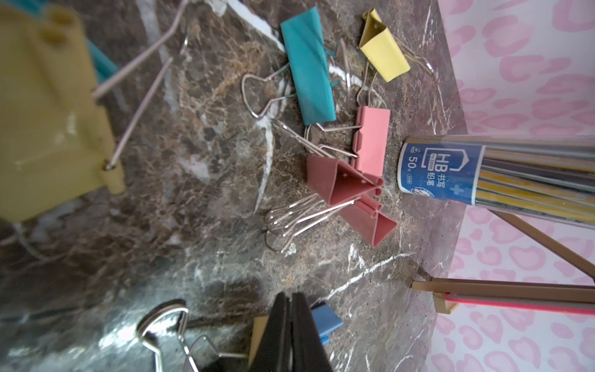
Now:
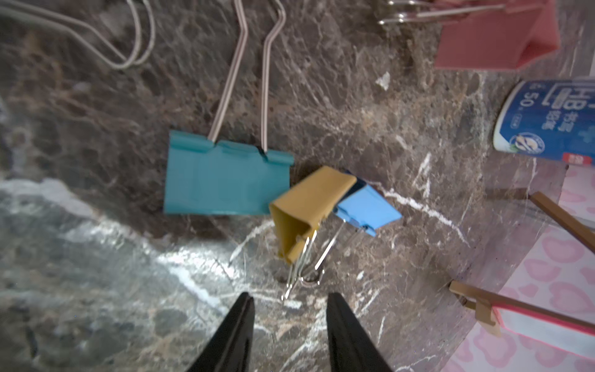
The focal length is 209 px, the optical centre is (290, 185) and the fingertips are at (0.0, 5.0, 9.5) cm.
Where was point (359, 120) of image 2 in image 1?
[282, 287]
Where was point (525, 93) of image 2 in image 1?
[409, 157]
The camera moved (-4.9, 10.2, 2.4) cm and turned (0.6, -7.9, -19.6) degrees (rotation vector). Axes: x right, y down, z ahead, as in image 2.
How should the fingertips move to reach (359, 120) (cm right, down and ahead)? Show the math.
Same point in image 1: (282, 287)
Lens distortion: small
Without the rotation = (282, 287) rotated by (-0.6, 7.9, 19.6) degrees = (276, 285)
Disparity in y = 285 − 120 = 165 px
Pixels from centre = 285 − 185 = 100 px
Depth = (focal length × move down − pixels from centre × move ahead) / disparity = (209 × 10.2 − 100 × 2.4) / 165 = (2131.8 − 240) / 165 = 1891.8 / 165 = 11.5 cm
Right of the camera ≈ 3.8 cm
Down from the camera ≈ -3.4 cm
From the fingertips = (right, down, depth) − fingertips = (3.8, -3.4, 11.5) − (0.0, 5.0, 9.5) = (3.8, -8.4, 2.0) cm
Between the fingers? no
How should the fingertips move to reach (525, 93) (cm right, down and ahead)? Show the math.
Same point in image 1: (409, 157)
Lens distortion: small
Without the rotation = (409, 157) rotated by (-0.6, 7.9, 19.6) degrees = (453, 207)
Disparity in y = 207 − 93 = 114 px
Pixels from centre = 207 − 185 = 22 px
Depth = (focal length × move down − pixels from centre × move ahead) / disparity = (209 × 10.2 − 22 × 2.4) / 114 = (2131.8 − 52.8) / 114 = 2079 / 114 = 18.2 cm
Right of the camera ≈ 20.6 cm
Down from the camera ≈ -7.5 cm
From the fingertips = (right, down, depth) − fingertips = (20.6, -7.5, 18.2) − (0.0, 5.0, 9.5) = (20.6, -12.5, 8.7) cm
Between the fingers? no
